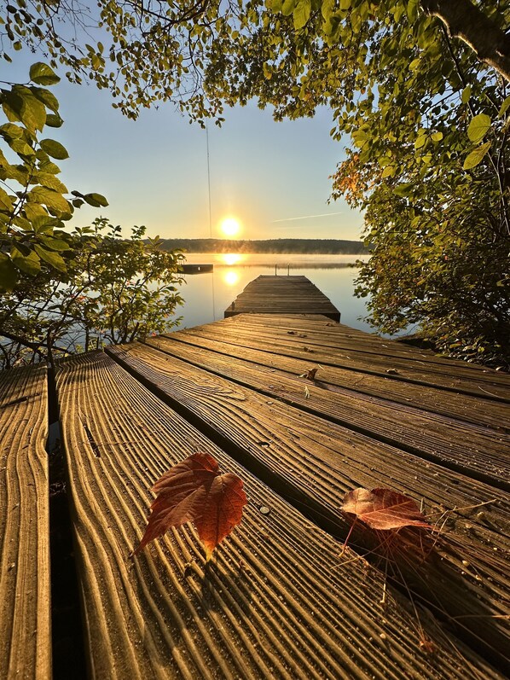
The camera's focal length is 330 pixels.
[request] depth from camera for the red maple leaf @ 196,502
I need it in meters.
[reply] 0.167 m
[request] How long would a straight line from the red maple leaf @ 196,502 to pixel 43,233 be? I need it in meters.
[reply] 0.182 m
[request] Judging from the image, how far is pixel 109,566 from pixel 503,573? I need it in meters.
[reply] 0.182 m
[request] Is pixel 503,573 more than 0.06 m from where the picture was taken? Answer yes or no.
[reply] yes
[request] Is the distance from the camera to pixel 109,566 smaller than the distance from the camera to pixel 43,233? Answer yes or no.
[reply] yes
